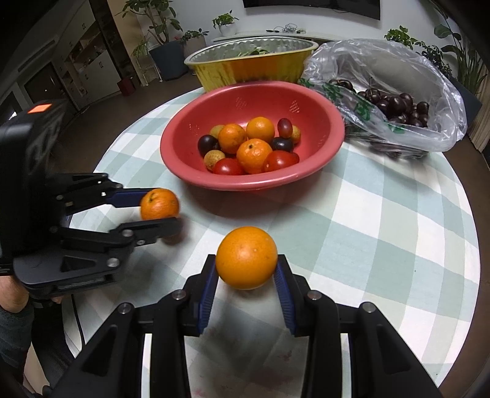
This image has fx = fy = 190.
what depth is the smooth orange at (247, 252) at
(Unit: cm) Roughly is fine.
Maybe 10 centimetres.

How wide is the smooth orange at (247, 252), for grasping purposes in cm? Roughly is fine.
4 centimetres or so.

In this picture, how far from the camera is the red bowl in cm? Roughly is fine.
Approximately 18 centimetres.

If I drew a straight line from the smooth orange at (247, 252) to the red bowl at (318, 120), how long would it be in cm? Roughly is fine.
My estimate is 17 centimetres.

